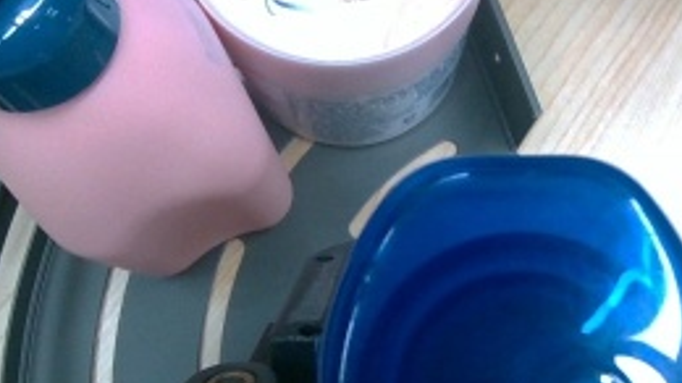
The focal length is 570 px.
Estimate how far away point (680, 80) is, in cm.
24.3
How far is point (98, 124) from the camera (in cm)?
12.2
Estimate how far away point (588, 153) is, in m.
0.236
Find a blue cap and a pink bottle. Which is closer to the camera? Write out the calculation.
Blue cap: pixel (1, 22), depth ≈ 9.7 cm
Pink bottle: pixel (116, 124), depth ≈ 12.4 cm
Comparison: 9.7 < 12.4
Closer to the camera: blue cap
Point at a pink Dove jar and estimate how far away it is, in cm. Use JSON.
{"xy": [344, 30], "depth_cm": 16.2}
